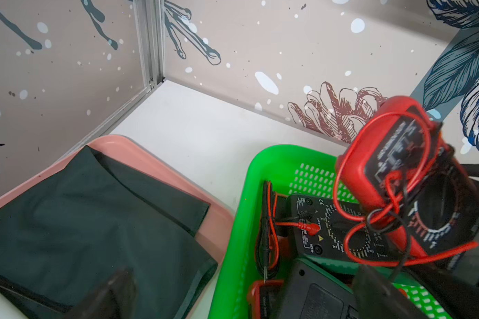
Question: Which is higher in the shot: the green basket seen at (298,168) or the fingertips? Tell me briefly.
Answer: In the shot, the green basket seen at (298,168) appears higher than the fingertips.

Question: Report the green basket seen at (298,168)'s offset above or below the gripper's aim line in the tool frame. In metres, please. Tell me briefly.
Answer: Shift 0.089 metres down.

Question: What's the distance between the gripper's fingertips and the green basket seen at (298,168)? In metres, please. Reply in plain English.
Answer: Distance from the fingertips to the green basket seen at (298,168): 0.247 metres.

